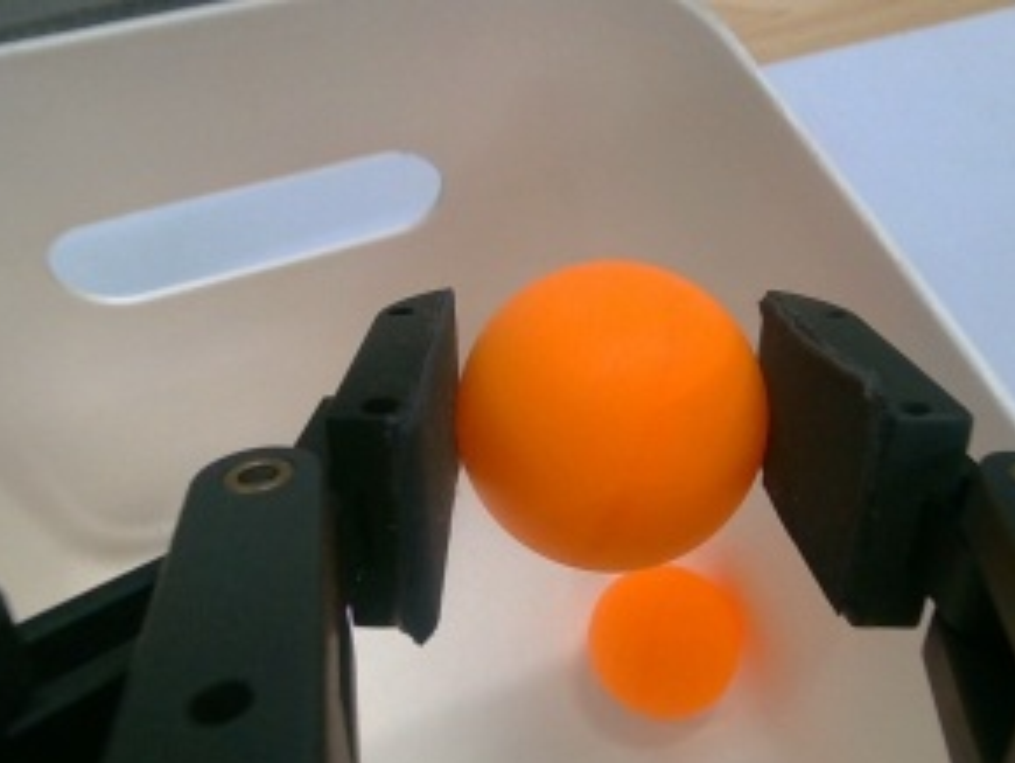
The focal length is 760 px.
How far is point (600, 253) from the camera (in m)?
0.196
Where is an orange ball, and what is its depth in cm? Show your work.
Position in the image: (614, 393)
Edges: (460, 416), (764, 416)
Size in the image = 764 − 460 = 304 px
True size ≈ 4.2 cm
Depth = focal length × true size ÷ size in the image = 760 × 4.2 ÷ 304 = 10.5 cm
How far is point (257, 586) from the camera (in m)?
0.062
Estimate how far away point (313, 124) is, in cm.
15.0
